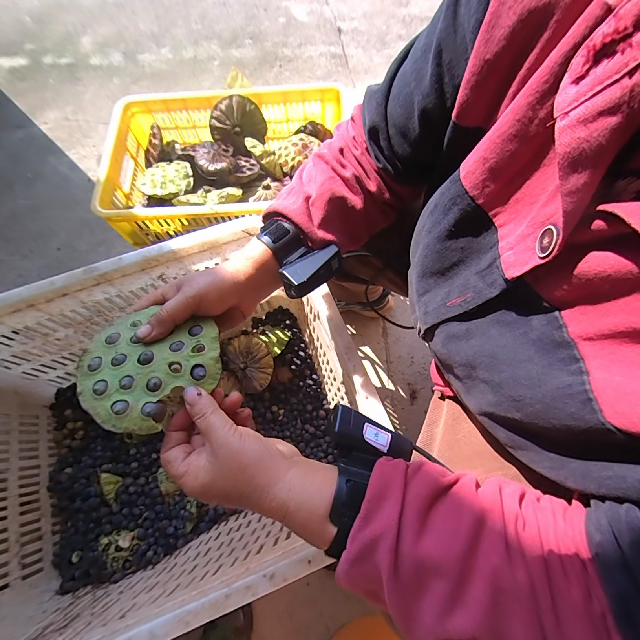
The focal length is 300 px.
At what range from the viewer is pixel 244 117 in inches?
28.79

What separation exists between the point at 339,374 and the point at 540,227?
349mm

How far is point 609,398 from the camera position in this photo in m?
0.159

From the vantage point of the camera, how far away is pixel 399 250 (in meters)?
0.405

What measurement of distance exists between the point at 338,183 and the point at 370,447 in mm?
263

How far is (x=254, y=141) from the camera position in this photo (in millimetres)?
687

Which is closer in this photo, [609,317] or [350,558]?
[609,317]

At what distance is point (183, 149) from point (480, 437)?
0.803 meters

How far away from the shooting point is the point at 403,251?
405 millimetres

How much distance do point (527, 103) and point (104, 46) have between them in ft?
5.919

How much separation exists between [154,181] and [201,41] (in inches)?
42.48

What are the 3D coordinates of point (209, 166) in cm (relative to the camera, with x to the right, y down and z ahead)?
(-23.7, -32.9, 63.6)

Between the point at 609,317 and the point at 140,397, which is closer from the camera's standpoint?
the point at 609,317

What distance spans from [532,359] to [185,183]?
0.692m

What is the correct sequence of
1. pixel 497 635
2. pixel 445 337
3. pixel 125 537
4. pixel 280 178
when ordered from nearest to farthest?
pixel 497 635, pixel 445 337, pixel 125 537, pixel 280 178

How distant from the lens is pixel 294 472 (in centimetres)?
22.3

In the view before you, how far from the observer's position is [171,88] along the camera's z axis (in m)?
1.234

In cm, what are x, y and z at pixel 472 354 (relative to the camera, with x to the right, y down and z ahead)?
(12.8, 2.9, 25.0)

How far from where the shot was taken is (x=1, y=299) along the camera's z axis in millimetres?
456

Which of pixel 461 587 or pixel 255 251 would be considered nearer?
pixel 461 587

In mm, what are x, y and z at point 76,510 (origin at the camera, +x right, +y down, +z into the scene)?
(-494, 386, 603)

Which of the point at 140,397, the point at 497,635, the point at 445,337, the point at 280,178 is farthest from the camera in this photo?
the point at 280,178

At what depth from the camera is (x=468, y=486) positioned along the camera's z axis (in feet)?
0.730
